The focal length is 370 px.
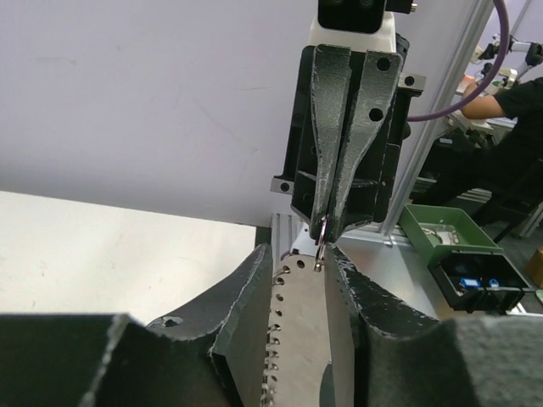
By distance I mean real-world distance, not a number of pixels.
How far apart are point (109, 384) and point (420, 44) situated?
0.781 m

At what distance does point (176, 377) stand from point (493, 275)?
95.1cm

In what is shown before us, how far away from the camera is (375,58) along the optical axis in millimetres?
210

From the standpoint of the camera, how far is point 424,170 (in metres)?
2.388

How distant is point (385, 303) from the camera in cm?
8.4

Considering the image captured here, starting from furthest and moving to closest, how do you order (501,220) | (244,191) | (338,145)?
(501,220)
(244,191)
(338,145)

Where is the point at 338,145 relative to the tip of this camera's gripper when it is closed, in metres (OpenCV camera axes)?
(0.024, -0.050, 0.042)

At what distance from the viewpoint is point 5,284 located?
2.118 feet

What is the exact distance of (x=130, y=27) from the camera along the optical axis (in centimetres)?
70.5

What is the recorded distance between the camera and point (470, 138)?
213.6 centimetres

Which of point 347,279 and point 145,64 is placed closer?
point 347,279

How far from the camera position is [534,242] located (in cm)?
250.5

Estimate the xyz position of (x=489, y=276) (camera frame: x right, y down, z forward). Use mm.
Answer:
(518, 174, 823)

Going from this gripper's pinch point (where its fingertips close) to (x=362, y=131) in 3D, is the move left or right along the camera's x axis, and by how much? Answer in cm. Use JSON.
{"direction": "right", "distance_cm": 3.7}

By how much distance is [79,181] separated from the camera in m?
0.886

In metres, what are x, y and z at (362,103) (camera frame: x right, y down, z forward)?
(0.052, -0.057, 0.204)

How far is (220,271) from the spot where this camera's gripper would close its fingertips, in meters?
0.617

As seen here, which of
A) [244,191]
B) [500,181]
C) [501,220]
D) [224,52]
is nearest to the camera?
[224,52]

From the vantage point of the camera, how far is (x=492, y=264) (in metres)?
0.822

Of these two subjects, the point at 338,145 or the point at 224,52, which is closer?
the point at 338,145

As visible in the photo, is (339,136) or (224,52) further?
(224,52)

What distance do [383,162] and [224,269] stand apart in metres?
0.572

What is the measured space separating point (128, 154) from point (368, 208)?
0.731 m

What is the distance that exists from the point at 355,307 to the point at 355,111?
145mm

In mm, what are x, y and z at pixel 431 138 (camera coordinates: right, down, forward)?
(346, -140, 767)

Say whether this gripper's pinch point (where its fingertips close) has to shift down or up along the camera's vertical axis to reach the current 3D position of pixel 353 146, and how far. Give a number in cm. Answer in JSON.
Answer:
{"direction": "up", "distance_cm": 5.0}

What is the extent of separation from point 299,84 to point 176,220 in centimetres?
67.0
